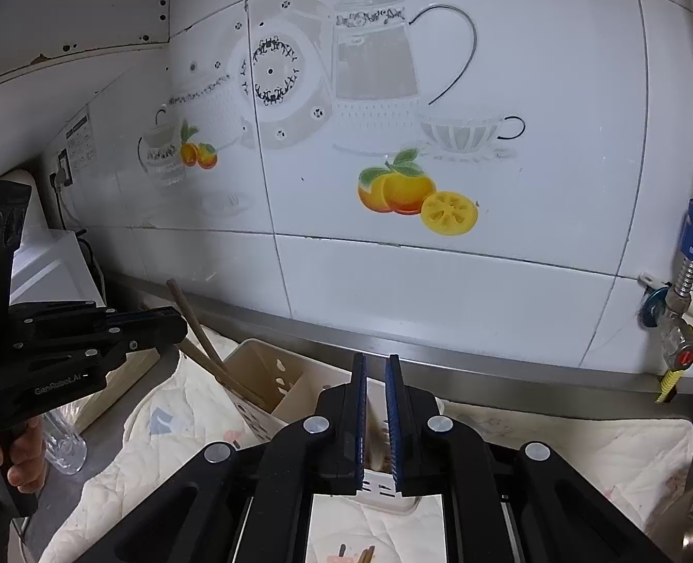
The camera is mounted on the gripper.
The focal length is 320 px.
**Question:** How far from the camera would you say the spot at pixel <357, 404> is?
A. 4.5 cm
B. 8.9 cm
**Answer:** B

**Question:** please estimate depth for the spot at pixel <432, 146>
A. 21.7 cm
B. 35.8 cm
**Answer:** A

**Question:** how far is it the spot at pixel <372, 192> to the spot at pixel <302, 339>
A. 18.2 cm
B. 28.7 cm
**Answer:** A

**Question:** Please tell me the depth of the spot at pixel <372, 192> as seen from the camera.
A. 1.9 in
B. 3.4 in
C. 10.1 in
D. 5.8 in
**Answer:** C

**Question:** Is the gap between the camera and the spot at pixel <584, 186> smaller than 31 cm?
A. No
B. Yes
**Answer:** B

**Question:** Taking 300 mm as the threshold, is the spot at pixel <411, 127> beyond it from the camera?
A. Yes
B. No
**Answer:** B

